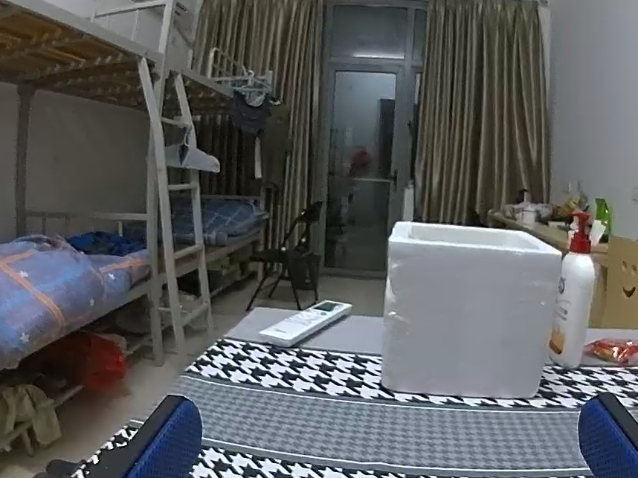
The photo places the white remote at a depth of 62.6cm.
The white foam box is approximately 17.3cm in width.
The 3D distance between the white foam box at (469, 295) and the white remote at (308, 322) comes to 26.5cm.
